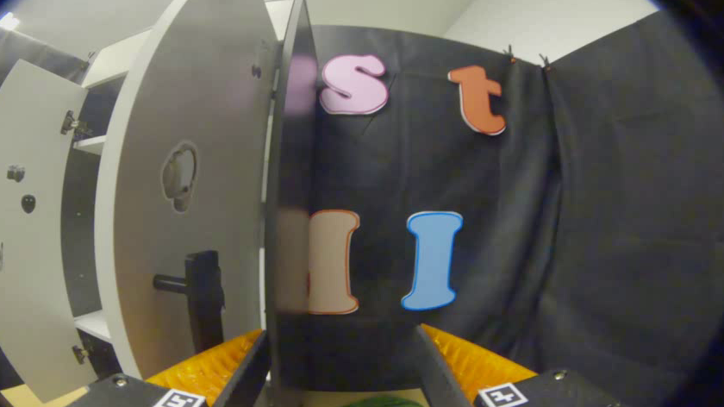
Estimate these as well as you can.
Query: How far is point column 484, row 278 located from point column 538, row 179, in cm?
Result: 38.1
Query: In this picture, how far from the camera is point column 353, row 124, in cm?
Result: 70.4
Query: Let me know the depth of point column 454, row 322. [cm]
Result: 71.9
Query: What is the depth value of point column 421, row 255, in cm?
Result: 71.6
